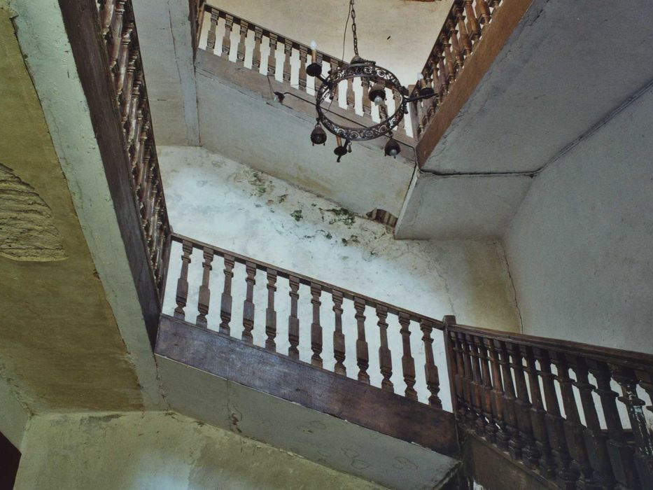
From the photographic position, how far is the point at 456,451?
149 inches

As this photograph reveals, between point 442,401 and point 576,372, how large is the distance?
3062 millimetres

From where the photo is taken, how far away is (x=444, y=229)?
6015 millimetres

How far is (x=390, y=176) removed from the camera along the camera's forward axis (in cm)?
562

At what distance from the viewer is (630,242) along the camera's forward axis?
4032 mm

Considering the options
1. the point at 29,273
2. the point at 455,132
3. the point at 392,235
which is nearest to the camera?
the point at 29,273

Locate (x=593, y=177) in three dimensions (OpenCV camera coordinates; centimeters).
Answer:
(213, -54, 453)

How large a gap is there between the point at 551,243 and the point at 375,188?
1.79 meters

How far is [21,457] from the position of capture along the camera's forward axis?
14.9ft

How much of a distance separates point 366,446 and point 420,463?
1.28ft

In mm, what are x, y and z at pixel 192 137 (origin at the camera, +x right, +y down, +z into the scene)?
(-1504, -1209, 6422)

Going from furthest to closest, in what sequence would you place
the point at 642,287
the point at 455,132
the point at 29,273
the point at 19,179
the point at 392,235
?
the point at 392,235, the point at 455,132, the point at 642,287, the point at 29,273, the point at 19,179

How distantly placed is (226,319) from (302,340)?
1421 millimetres

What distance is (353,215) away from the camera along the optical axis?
246 inches

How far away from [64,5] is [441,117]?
3271 mm

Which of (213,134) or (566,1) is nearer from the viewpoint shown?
(566,1)

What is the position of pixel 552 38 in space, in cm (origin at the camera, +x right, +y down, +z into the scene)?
(142, -129, 355)

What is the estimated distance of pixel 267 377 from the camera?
3881 millimetres

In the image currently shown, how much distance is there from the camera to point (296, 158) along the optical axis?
607 cm

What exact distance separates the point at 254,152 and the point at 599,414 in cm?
417

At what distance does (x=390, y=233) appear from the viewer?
6.17 metres

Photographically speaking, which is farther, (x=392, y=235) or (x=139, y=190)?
(x=392, y=235)

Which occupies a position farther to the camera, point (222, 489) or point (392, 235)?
point (392, 235)
